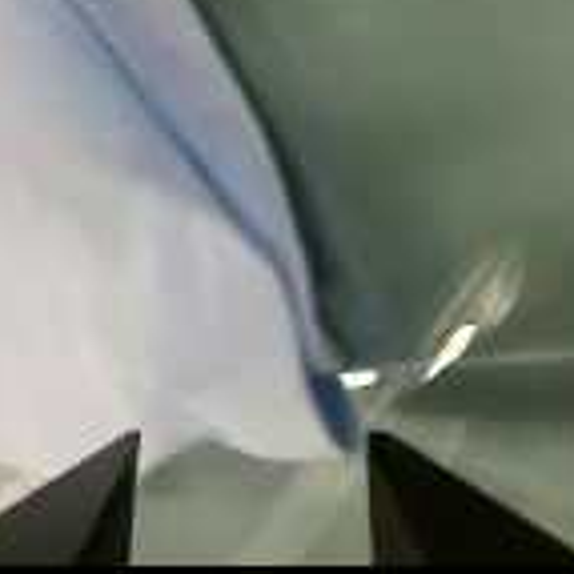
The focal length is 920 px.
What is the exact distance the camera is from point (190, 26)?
0.149 metres

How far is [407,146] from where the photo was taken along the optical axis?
0.141 metres

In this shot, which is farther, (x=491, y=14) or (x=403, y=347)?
(x=403, y=347)

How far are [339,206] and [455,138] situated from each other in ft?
0.090

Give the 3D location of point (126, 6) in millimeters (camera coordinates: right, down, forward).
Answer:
(-27, -48, 154)

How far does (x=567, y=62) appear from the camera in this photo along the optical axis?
11.9 centimetres

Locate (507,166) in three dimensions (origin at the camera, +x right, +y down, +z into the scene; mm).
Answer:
(32, -17, 134)

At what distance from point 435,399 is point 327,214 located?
43 mm

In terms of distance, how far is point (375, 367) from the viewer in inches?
7.01

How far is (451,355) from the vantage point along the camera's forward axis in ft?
0.541

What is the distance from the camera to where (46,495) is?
154 mm

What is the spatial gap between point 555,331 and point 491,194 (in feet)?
0.086

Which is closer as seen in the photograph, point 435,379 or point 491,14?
point 491,14

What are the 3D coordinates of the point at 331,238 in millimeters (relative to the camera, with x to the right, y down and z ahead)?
(8, -8, 162)

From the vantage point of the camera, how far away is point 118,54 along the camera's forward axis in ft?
0.531

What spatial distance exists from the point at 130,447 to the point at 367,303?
0.056m

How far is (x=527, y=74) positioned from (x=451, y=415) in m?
0.073

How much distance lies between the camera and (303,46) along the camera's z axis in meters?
0.140

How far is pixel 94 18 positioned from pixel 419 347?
0.270 ft

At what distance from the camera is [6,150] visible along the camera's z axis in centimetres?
19.9
